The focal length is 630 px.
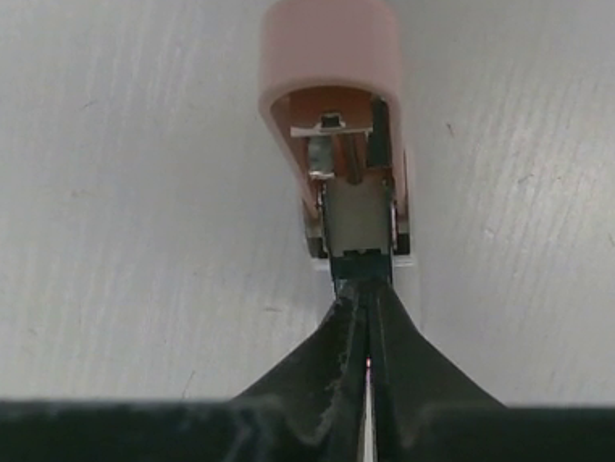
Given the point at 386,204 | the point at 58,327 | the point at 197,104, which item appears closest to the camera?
the point at 386,204

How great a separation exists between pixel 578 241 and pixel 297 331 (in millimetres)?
79

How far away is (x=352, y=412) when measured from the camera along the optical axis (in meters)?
0.075

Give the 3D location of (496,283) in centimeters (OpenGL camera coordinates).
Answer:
(5.1, -1.4, -16.4)

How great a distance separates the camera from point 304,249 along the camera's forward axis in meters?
0.169

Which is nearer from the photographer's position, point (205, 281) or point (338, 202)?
point (338, 202)

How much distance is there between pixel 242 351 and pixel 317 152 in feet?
0.274

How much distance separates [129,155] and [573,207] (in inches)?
4.56

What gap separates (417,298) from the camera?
0.168 meters

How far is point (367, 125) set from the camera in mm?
98

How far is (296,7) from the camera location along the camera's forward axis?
91 millimetres

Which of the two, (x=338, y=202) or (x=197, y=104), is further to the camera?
(x=197, y=104)

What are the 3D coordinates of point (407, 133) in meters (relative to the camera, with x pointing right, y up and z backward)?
(0.025, 0.025, -0.156)

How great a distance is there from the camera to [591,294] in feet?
0.530

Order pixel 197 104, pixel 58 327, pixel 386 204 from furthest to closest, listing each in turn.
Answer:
pixel 58 327, pixel 197 104, pixel 386 204

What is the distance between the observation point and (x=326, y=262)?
158 millimetres

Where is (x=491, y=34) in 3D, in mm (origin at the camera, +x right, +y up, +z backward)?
(45, 48, -147)

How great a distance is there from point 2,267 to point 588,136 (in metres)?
0.160

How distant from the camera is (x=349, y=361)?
9.6 centimetres

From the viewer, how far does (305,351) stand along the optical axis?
10.0cm

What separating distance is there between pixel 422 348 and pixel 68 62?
118 mm

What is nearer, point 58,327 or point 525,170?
point 525,170

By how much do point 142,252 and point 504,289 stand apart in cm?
9.8
